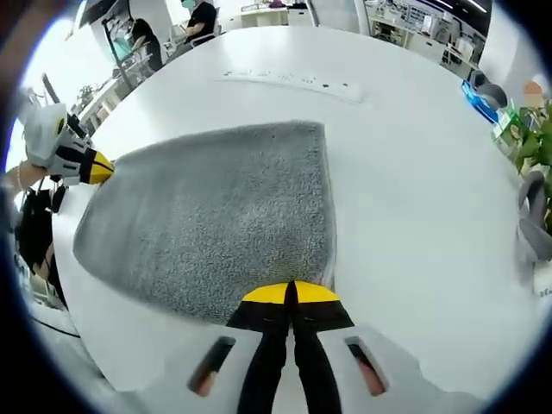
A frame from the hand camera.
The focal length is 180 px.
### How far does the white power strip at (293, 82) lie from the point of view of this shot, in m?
Maybe 0.243 m.

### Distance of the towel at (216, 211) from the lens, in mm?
It's roughly 141 mm from the lens.

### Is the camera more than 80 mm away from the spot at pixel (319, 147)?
yes

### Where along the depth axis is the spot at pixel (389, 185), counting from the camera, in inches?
Close to 6.0 in.

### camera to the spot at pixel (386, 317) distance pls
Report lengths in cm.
Roughly 10.4 cm.

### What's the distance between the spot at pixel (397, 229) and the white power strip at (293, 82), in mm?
My estimate is 252 mm.

